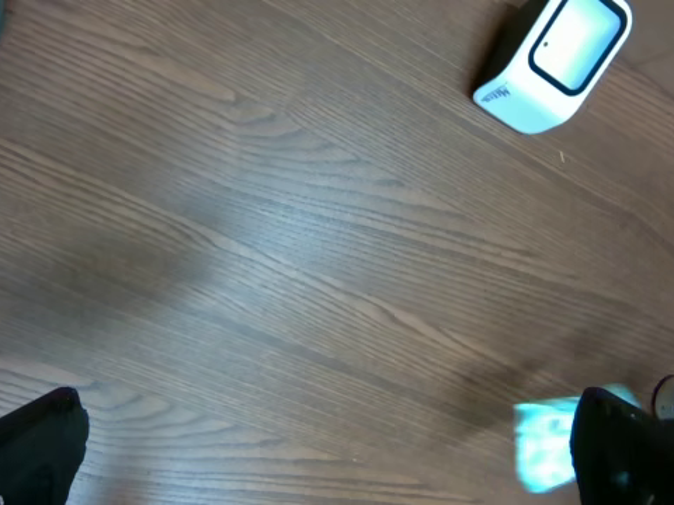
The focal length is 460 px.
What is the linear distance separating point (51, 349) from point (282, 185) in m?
0.248

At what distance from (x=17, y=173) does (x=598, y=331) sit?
63.8cm

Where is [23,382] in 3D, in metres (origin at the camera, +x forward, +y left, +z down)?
(0.364, 0.265, 0.110)

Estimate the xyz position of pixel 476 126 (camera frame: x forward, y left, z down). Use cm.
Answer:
(49.7, -14.8, -13.4)

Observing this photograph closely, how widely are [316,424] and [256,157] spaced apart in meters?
0.268

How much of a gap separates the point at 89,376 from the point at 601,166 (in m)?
0.595

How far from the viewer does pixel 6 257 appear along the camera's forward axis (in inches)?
13.96

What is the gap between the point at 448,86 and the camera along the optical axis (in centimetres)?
48.3

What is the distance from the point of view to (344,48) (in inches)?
17.42

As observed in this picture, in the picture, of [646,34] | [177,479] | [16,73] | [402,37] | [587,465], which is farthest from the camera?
[646,34]

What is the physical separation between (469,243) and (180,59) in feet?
1.119

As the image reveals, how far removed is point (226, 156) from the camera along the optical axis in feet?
1.347

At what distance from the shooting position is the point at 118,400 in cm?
39.0

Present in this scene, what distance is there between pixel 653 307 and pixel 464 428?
299 mm

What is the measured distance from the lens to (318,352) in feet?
1.480

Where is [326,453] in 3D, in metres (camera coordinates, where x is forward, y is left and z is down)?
(0.460, 0.011, 0.204)

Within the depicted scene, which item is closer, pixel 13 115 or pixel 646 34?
pixel 13 115

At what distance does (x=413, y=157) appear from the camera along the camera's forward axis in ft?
1.554

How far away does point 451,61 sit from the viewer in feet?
1.582

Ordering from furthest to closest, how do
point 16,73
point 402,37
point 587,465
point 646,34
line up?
1. point 646,34
2. point 402,37
3. point 16,73
4. point 587,465

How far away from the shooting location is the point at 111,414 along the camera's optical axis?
15.31 inches

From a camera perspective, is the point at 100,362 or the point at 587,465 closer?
the point at 587,465
